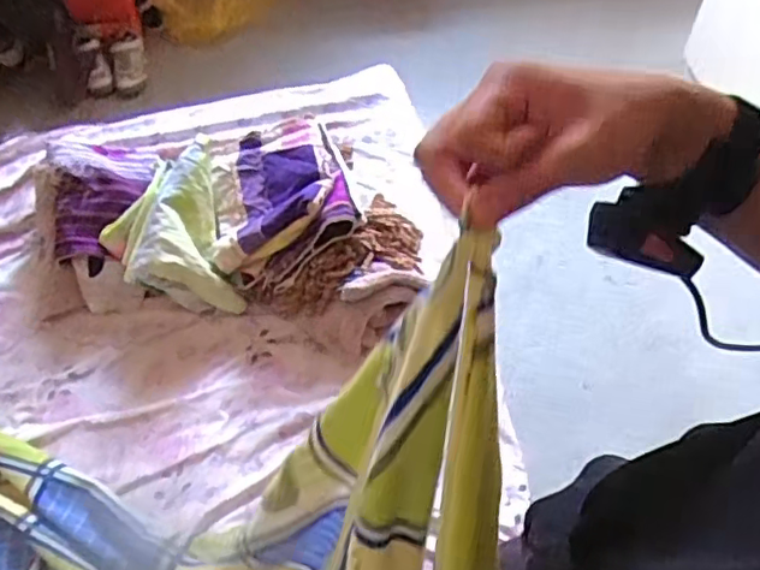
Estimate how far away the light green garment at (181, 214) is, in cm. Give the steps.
Edge pixels: (197, 136), (239, 314)
Real size ≈ 26.4 cm
Apparent size = sqrt((239 - 197)^2 + (314 - 136)^2) = 183 px
Focal length ≈ 700 px
Distance = focal length * real size / apparent size = 700 * 26.4 / 183 = 101.0 cm
